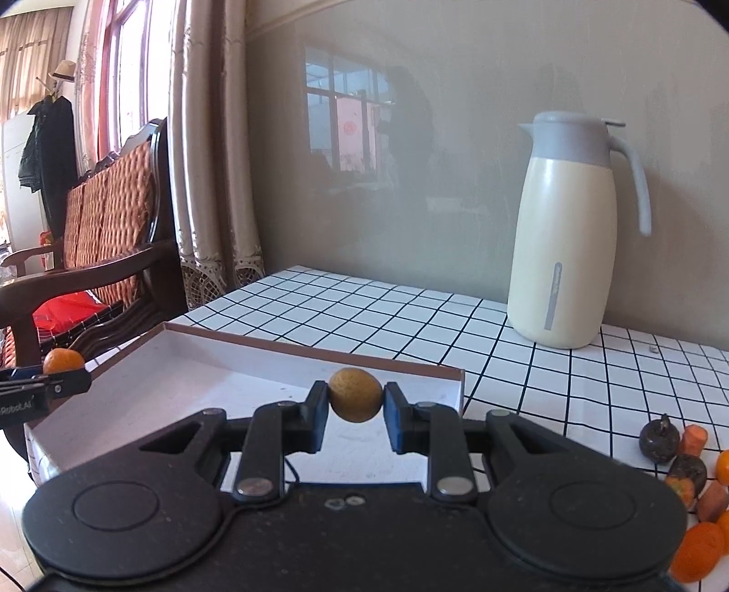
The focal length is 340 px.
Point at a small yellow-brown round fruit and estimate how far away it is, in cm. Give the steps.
Location: (355, 391)
Endpoints: (355, 368), (355, 422)
Size in pixels = 422 - 368 = 54 px
True size ≈ 2.2 cm
Depth = focal length × true size / size in pixels = 340 × 2.2 / 54 = 13.9 cm
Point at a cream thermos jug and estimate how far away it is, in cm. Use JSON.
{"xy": [568, 210], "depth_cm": 30.3}
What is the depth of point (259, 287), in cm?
59.5
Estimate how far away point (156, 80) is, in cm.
101.0
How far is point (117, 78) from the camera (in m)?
1.247
